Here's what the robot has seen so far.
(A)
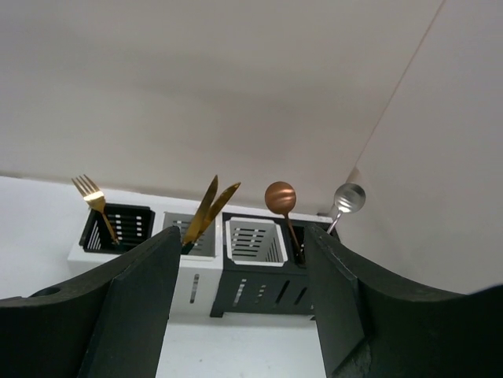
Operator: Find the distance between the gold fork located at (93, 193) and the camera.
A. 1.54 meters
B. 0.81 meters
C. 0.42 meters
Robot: C
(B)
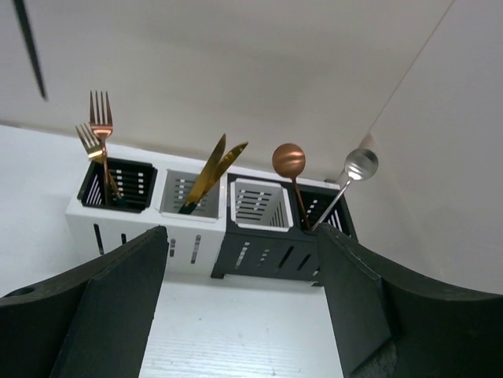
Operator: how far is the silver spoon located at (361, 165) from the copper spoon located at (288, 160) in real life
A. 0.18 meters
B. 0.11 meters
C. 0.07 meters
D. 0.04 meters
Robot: B
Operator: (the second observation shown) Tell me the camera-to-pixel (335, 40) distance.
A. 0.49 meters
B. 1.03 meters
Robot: A
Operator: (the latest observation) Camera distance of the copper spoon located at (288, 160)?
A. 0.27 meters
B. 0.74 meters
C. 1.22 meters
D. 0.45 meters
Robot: D
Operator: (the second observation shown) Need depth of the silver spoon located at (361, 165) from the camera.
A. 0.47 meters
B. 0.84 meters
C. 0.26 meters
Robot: A
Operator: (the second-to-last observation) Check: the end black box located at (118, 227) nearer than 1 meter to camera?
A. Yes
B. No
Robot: A
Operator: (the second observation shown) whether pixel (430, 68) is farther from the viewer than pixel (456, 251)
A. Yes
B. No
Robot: A
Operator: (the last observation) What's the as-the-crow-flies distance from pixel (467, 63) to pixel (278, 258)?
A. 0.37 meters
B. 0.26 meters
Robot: A
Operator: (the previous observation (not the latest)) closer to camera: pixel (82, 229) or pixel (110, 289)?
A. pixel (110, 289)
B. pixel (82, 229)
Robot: A
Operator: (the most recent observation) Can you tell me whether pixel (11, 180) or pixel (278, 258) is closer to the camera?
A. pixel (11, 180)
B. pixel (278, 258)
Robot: B
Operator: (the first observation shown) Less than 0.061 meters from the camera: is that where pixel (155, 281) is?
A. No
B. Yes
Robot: A
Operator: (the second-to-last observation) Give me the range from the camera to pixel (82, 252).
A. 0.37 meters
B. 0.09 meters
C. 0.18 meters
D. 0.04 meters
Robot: A
